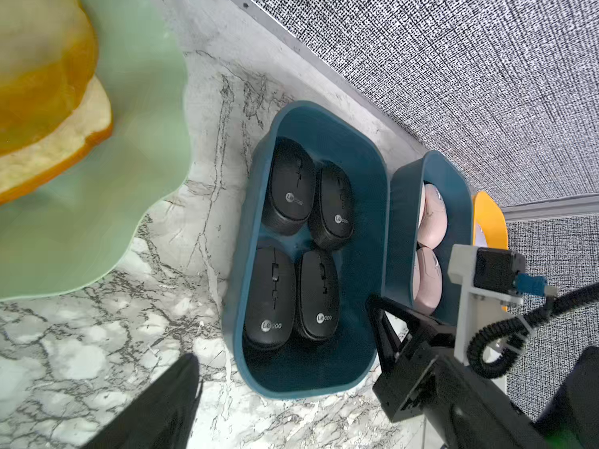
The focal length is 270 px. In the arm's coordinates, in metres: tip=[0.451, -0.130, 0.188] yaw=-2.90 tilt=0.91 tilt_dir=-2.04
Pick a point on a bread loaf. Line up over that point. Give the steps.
Bread loaf: at (3, 93)
Going straight down, the gripper lands at: (180, 306)
Gap right in the picture ≈ -0.101 m
Gap up in the picture ≈ 0.104 m
Picture right, in the arm's axes = (cos(yaw), sin(yaw)) = (cos(-2.90), sin(-2.90)) = (-0.971, -0.239)
Picture up, in the arm's axes = (-sin(yaw), cos(yaw)) = (0.239, -0.971)
Move = gap right * picture right + gap up * picture up = -0.101 * (-0.971, -0.239) + 0.104 * (0.239, -0.971) = (0.123, -0.077) m
Target = tip + move = (0.451, -0.130) + (0.123, -0.077) = (0.574, -0.207) m
Distance to move = sqrt(0.123^2 + (-0.077)^2) = 0.145 m
Already lined up (within 0.02 m)? 0.145 >= 0.02, so no
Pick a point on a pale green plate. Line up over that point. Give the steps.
Pale green plate: at (135, 184)
Going straight down, the gripper lands at: (180, 306)
Gap right in the picture ≈ -0.045 m
Gap up in the picture ≈ 0.082 m
Picture right, in the arm's axes = (cos(yaw), sin(yaw)) = (cos(-2.90), sin(-2.90)) = (-0.971, -0.239)
Picture up, in the arm's axes = (-sin(yaw), cos(yaw)) = (0.239, -0.971)
Move = gap right * picture right + gap up * picture up = -0.045 * (-0.971, -0.239) + 0.082 * (0.239, -0.971) = (0.063, -0.069) m
Target = tip + move = (0.451, -0.130) + (0.063, -0.069) = (0.514, -0.199) m
Distance to move = sqrt(0.063^2 + (-0.069)^2) = 0.093 m
Already lined up (within 0.02 m)? 0.093 >= 0.02, so no
